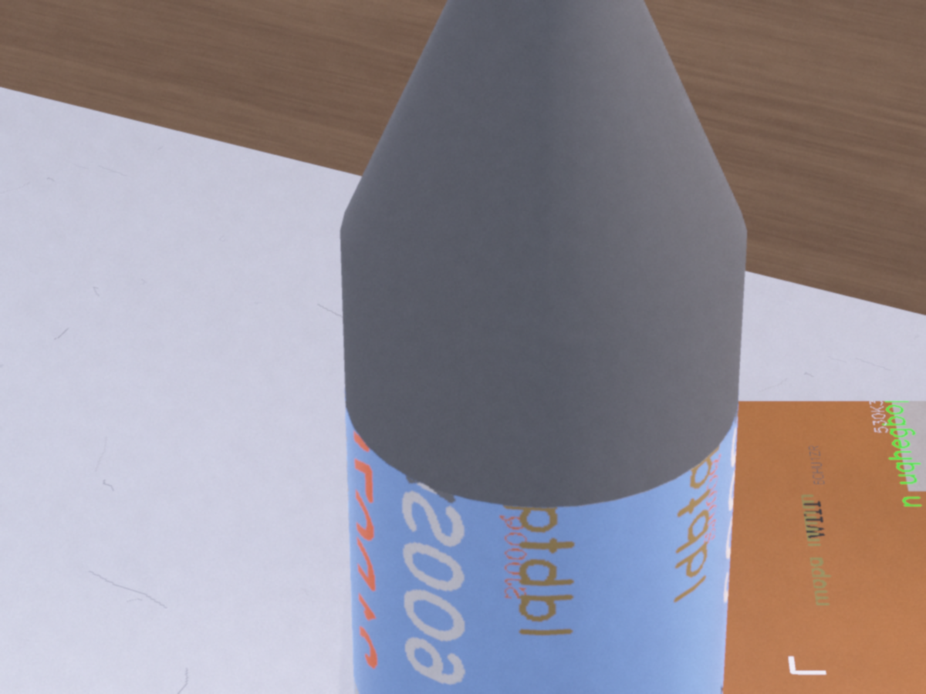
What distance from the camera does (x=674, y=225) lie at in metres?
0.552

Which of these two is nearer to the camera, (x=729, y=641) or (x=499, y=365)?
(x=499, y=365)

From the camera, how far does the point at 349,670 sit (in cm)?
76.1

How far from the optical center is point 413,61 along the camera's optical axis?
1.311 m

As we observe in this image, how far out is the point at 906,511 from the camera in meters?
0.798

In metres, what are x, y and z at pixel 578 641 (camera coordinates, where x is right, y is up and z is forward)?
(0.022, -0.056, 0.585)

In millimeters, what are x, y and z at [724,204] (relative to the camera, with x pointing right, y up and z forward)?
(48, 26, 566)

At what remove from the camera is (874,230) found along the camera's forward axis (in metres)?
1.252

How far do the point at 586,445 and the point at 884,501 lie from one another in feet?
0.848

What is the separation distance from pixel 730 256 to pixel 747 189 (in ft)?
2.329

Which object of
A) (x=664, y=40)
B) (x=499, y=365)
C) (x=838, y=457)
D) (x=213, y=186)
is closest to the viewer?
(x=499, y=365)

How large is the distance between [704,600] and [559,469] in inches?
2.17

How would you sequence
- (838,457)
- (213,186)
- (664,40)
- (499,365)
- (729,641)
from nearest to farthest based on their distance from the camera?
(499,365) < (729,641) < (838,457) < (213,186) < (664,40)

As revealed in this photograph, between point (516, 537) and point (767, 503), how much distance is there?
0.241 metres

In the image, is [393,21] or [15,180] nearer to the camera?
[15,180]

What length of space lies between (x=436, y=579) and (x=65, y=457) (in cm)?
27.2

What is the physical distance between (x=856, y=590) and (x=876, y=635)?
0.018 meters

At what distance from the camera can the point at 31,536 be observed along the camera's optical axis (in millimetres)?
806

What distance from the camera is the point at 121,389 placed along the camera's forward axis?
86.2 cm

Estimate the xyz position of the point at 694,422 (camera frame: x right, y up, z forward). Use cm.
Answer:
(4.3, -1.4, 57.0)

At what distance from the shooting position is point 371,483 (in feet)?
1.924

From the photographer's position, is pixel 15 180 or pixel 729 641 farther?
pixel 15 180

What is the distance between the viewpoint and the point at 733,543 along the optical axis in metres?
0.788
